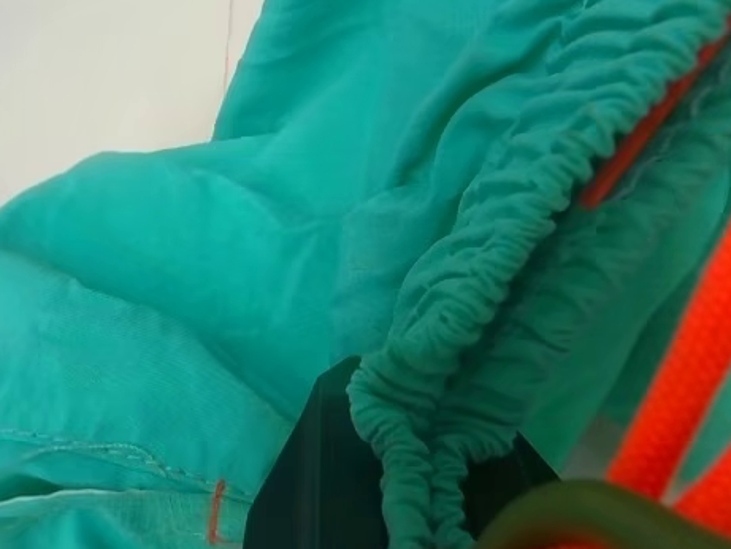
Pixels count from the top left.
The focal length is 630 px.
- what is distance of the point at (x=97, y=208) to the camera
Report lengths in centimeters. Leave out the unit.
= 14.4
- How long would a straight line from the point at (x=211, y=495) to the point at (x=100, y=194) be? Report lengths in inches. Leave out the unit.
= 3.1
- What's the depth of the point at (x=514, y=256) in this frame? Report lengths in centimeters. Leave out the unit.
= 6.4
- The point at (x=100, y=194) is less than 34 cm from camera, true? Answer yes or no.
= Yes
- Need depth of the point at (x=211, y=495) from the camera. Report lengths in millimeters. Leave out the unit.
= 107
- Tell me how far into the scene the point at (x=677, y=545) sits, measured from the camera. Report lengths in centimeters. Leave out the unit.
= 5.1
